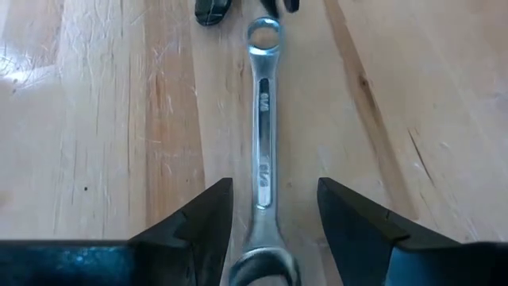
distance from fingertips to the silver wrench @ <262, 151> (inches)	0.8
